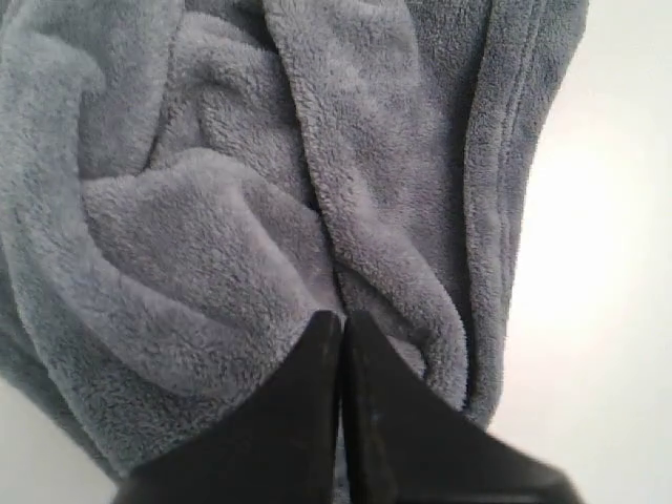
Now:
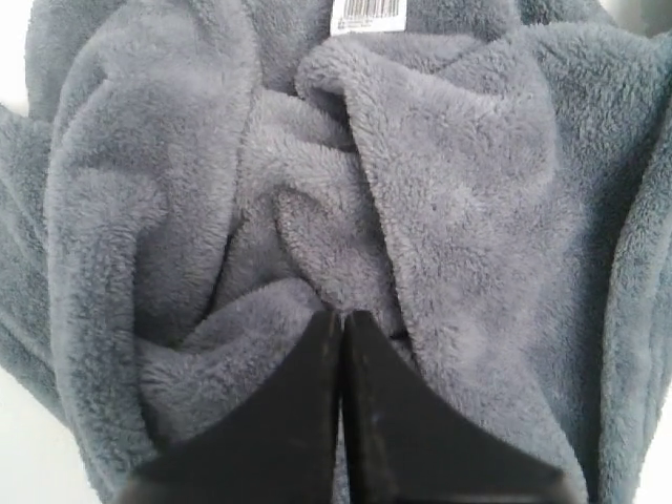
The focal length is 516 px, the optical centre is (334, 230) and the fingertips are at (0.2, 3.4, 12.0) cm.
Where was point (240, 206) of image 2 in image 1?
[169, 103]
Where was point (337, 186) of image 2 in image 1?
[254, 70]
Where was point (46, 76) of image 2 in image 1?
out of view
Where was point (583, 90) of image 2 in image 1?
[433, 17]
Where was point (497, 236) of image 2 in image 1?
[379, 109]
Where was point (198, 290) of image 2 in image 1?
[132, 157]
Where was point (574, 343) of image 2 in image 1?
[445, 226]
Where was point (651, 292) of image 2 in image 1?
[493, 168]
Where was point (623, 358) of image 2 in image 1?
[479, 217]
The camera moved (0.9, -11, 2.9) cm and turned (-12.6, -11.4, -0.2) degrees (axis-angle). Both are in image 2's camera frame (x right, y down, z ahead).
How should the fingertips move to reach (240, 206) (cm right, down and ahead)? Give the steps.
Match in image 1: (169, 103)
Lens distortion: small
Without the rotation = (169, 103) rotated by (12.6, 11.4, 0.2) degrees = (269, -18)
Disparity in y = -18 − 206 = -224 px
Pixels from centre = -18 − 230 = -248 px
Depth = (focal length × move down − pixels from centre × move ahead) / disparity = (516 × (-11) − (-248) × 2.9) / (-224) = (-5676 − (-719.2)) / (-224) = -4956.8 / (-224) = 22.1 cm
Right of the camera = (x − centre x) × depth / focal length = (240 − 334) × 22.1 / 516 = -4.0 cm
Down from the camera = (y − centre y) × depth / focal length = (206 − 230) × 22.1 / 516 = -1.0 cm
From the fingertips = (right, down, depth) − fingertips = (-4.0, -1.0, 22.1) − (0.2, 3.4, 12.0) = (-4.2, -4.4, 10.1) cm
Between the fingers? no
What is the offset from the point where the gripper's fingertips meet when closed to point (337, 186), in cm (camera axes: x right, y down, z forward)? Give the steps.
Match in image 1: (254, 70)
Lens distortion: small
Without the rotation = (254, 70) rotated by (12.6, 11.4, 0.2) degrees = (356, -63)
Disparity in y = -63 − 186 = -249 px
Pixels from centre = -63 − 230 = -293 px
Depth = (focal length × move down − pixels from centre × move ahead) / disparity = (516 × (-11) − (-293) × 2.9) / (-249) = (-5676 − (-849.7)) / (-249) = -4826.3 / (-249) = 19.4 cm
Right of the camera = (x − centre x) × depth / focal length = (337 − 334) × 19.4 / 516 = 0.1 cm
Down from the camera = (y − centre y) × depth / focal length = (186 − 230) × 19.4 / 516 = -1.7 cm
From the fingertips = (right, down, depth) − fingertips = (0.1, -1.7, 19.4) − (0.2, 3.4, 12.0) = (-0.1, -5.1, 7.4) cm
Between the fingers? no
